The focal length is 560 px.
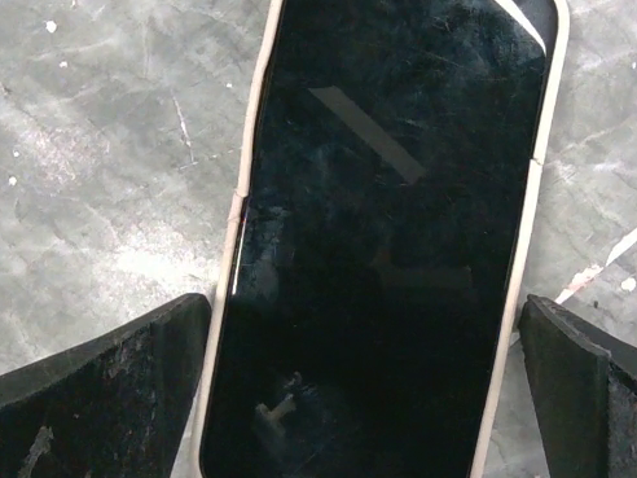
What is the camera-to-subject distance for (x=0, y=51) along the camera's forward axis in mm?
169

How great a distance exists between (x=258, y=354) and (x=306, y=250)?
0.031m

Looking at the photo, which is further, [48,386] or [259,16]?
[259,16]

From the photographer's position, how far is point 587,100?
0.473ft

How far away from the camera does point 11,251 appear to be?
0.169 metres

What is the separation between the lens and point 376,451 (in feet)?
0.490

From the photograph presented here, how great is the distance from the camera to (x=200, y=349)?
0.149 meters

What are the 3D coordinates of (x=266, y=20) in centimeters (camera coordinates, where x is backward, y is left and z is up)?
(-15.7, 1.4, 6.0)

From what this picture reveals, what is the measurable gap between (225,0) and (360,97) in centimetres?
4.8

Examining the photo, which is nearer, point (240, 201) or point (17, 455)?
point (17, 455)

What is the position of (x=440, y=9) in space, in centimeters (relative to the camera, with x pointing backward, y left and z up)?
(-14.4, -3.2, 6.0)

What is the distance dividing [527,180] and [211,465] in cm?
11.4

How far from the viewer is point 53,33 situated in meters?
0.166

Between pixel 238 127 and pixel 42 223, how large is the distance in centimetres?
6.2

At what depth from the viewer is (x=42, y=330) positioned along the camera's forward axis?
0.168m

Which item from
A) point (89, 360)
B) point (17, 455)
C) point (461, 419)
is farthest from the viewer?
point (461, 419)

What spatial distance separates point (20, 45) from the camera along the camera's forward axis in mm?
168

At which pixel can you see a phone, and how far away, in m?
(385, 245), 0.148 m
